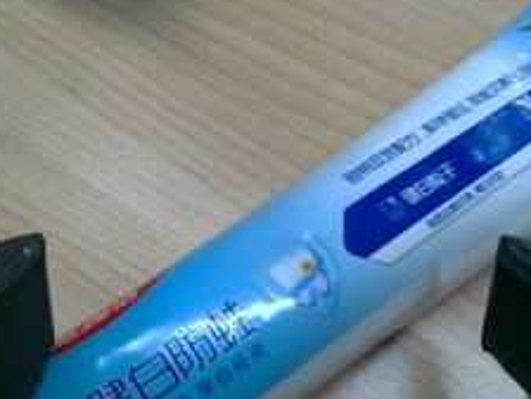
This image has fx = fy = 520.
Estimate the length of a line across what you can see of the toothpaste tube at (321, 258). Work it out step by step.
Physical size: about 3.7 cm
Opposite edges: (278, 195), (379, 341)
Size in pixels = sqrt((379 - 278)^2 + (341 - 195)^2) = 178 px
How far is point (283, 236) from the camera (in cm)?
10.4
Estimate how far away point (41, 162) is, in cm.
16.1
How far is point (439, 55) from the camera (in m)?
0.164
